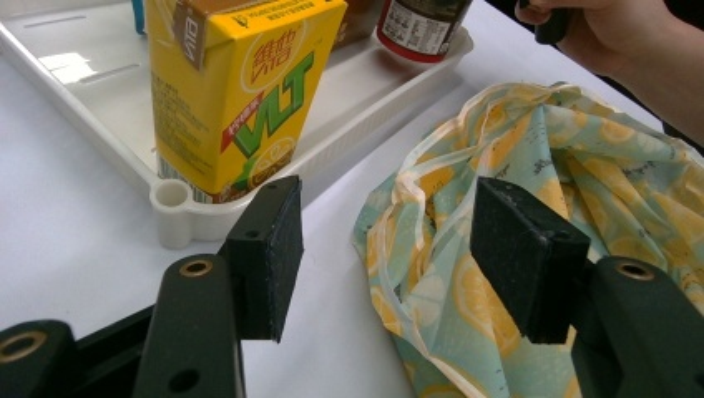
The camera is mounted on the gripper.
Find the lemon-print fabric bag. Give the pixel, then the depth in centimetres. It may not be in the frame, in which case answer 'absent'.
x=538, y=156, 17.9 cm
